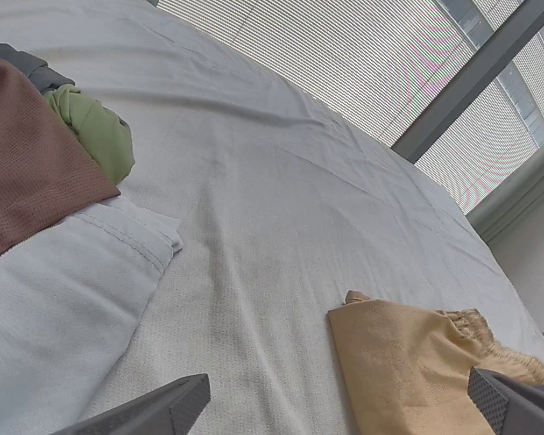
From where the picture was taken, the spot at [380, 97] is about 1.227m away.
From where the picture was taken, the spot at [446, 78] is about 1.155m away.
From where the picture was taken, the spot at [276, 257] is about 0.314m away.
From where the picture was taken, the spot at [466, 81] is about 1.109m away.
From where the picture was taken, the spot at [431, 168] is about 1.407m away.
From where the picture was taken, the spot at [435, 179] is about 1.453m away.
